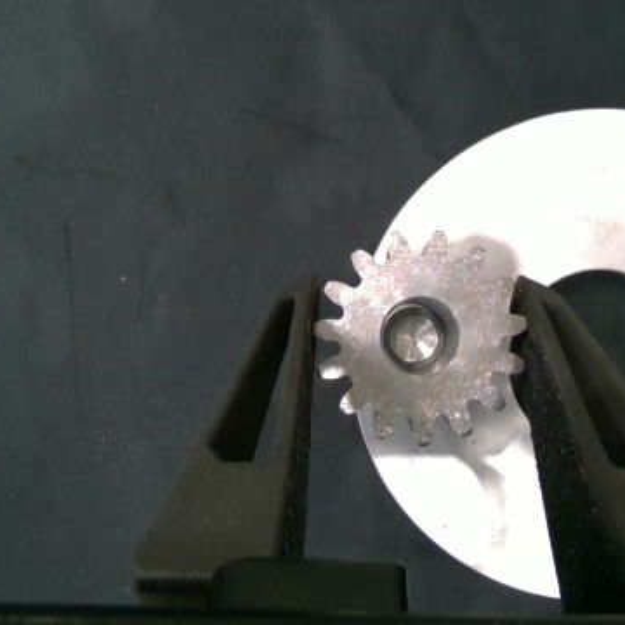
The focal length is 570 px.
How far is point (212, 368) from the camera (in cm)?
16.7
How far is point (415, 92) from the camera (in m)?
0.16
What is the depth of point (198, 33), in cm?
16.4
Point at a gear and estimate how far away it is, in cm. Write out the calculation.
Location: (426, 323)
Opposite edges: (418, 258), (425, 444)
Span in pixels = sqrt((425 - 418)^2 + (444 - 258)^2) = 186 px
Real span ≈ 3.6 cm
Depth = focal length * real span / span in pixels = 570 * 3.6 / 186 = 11.0 cm
